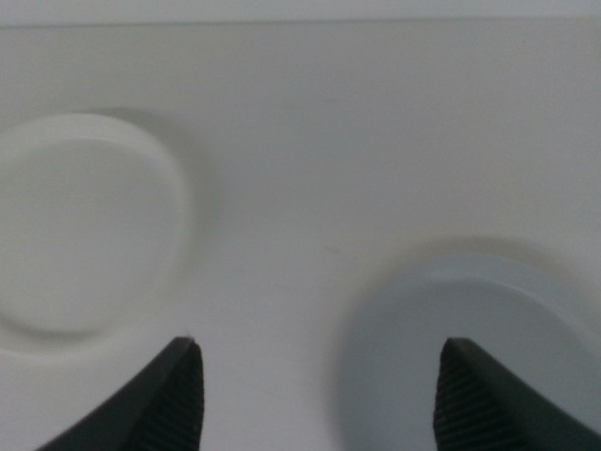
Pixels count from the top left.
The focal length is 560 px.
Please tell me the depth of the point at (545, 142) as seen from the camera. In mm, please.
Approximately 421 millimetres.

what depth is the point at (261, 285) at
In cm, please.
Approximately 38.4 centimetres.

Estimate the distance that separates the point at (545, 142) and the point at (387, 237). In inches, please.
Approximately 5.5 inches.

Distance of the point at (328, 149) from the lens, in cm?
Approximately 43.0 centimetres.

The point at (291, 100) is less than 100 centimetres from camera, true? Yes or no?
Yes.

